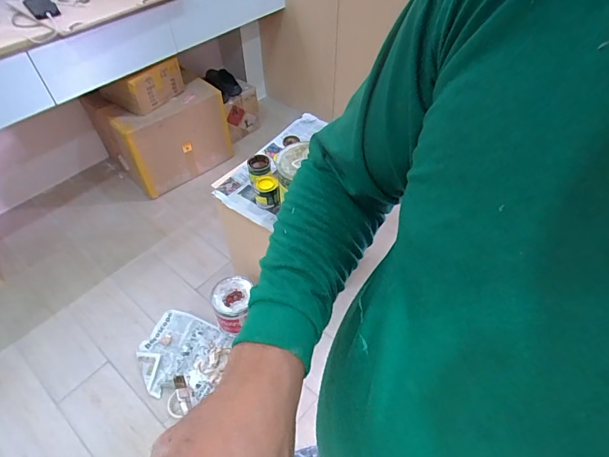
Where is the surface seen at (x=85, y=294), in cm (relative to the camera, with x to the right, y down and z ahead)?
(-93.2, 28.3, 162.8)

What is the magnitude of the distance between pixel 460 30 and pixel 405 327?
180 millimetres

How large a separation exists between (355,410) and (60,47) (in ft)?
5.25

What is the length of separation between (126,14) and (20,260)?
1.18m

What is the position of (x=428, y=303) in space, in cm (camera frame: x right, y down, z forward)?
(7.7, 4.6, 23.6)

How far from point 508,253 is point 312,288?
6.25 inches

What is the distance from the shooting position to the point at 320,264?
0.33 metres

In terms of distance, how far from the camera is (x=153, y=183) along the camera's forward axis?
194.6 cm

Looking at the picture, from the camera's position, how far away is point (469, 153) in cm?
20.3

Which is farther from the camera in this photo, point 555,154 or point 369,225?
point 369,225

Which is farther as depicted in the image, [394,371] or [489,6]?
[394,371]

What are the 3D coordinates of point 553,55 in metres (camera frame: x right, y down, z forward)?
(0.111, -0.077, 0.170)

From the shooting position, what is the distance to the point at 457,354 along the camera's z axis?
0.21 m

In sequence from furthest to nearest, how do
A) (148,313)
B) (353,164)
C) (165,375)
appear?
(148,313)
(165,375)
(353,164)

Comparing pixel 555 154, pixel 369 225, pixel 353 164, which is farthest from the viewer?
pixel 369 225

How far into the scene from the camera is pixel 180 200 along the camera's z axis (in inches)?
76.12

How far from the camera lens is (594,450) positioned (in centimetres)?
15.8

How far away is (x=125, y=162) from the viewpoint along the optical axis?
1998 millimetres

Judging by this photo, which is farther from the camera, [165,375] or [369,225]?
[165,375]

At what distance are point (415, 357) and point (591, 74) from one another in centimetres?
17.4

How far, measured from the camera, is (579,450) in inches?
6.42

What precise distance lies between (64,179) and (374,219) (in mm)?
2322

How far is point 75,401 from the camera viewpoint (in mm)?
1330
